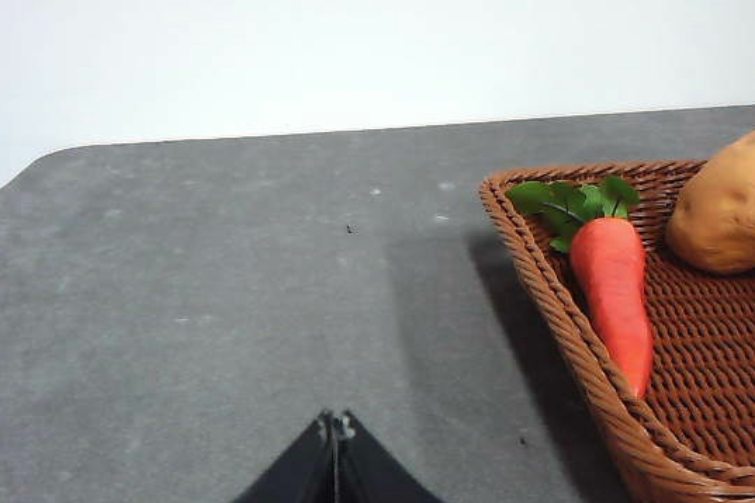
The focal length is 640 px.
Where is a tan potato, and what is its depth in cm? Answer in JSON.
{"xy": [720, 229], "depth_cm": 36.9}
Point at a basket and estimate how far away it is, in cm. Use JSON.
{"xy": [692, 475], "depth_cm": 19.3}
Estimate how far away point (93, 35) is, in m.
0.679
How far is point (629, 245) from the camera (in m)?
0.355
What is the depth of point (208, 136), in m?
0.736
